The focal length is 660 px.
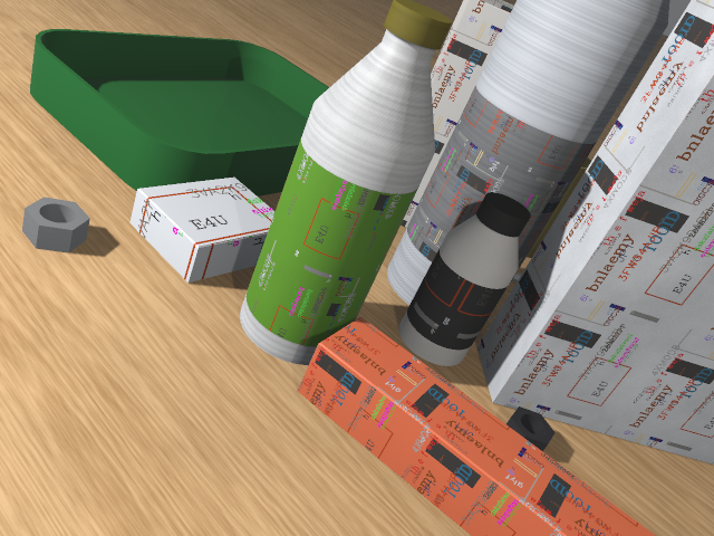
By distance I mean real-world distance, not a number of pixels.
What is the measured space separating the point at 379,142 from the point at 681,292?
0.201 metres

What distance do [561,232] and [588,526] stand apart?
0.172 metres

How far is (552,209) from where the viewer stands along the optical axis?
1.483 ft

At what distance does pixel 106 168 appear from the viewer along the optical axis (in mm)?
488

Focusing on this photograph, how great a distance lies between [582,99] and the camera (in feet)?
1.303

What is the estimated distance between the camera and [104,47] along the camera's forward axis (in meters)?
0.596

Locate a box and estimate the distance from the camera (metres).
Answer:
[203,226], 0.418 metres

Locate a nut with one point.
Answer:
(531,426)

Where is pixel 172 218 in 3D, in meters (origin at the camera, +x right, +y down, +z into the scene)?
(-0.117, -0.031, 0.412)

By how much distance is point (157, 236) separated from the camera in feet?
1.384

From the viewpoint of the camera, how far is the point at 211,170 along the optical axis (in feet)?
1.567

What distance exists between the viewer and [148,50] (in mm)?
634

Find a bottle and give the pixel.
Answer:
[465,281]

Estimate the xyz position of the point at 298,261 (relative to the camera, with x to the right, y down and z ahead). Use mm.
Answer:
(-32, -3, 354)

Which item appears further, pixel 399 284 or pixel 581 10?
pixel 399 284

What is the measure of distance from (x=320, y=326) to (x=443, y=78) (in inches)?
10.10

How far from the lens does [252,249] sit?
1.443 ft

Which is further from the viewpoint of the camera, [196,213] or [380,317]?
[380,317]

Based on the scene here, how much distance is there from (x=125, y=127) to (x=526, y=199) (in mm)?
284

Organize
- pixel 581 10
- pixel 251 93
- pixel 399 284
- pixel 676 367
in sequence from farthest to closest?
pixel 251 93
pixel 399 284
pixel 676 367
pixel 581 10
